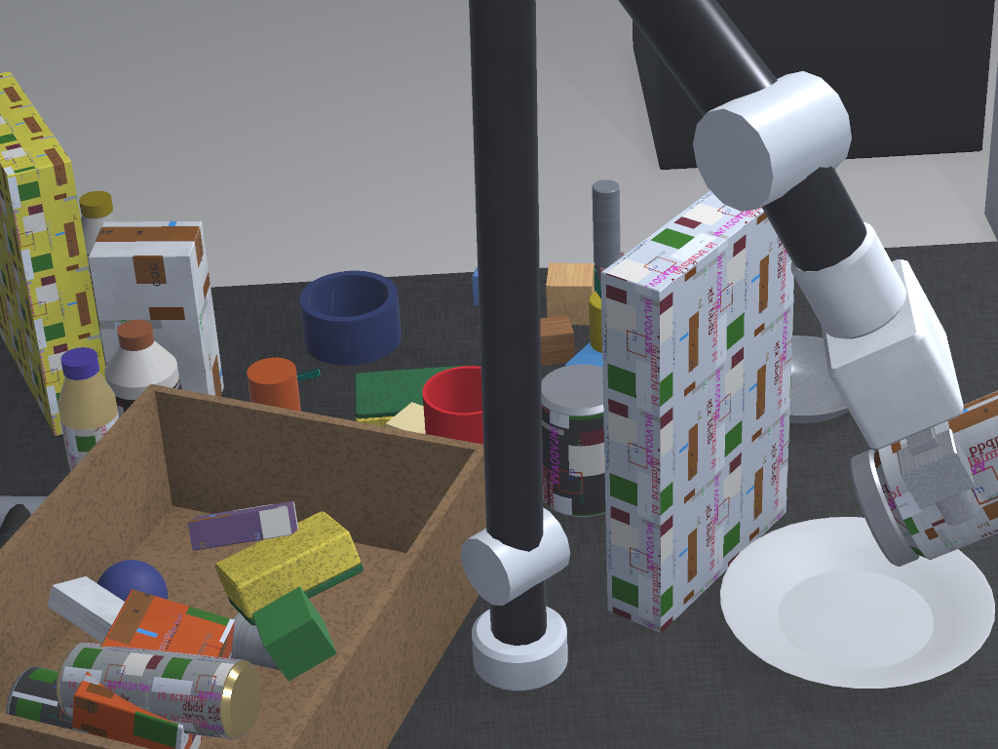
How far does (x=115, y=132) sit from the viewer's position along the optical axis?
3834mm

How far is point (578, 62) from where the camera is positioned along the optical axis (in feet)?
13.09

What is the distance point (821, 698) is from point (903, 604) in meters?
0.13

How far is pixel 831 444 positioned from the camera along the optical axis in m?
1.91

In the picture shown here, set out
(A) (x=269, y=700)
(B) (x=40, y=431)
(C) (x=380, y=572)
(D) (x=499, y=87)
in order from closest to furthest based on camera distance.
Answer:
1. (D) (x=499, y=87)
2. (A) (x=269, y=700)
3. (C) (x=380, y=572)
4. (B) (x=40, y=431)

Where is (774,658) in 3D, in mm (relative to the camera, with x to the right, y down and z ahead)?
(206, 213, 1648)

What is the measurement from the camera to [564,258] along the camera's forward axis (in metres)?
3.40

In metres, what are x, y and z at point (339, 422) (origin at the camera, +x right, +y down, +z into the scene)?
(-0.127, 0.039, 1.758)

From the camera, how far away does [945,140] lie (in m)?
3.62

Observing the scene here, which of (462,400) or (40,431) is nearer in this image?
(462,400)

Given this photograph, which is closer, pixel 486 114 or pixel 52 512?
pixel 486 114

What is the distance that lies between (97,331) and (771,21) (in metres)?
1.81

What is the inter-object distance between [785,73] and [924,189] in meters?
0.29

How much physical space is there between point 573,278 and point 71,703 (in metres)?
0.76

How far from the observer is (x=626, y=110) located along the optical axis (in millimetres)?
3818

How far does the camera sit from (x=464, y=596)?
1724 mm

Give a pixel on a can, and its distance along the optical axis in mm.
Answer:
(170, 686), 1470 mm

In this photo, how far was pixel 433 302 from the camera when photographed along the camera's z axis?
7.020 ft
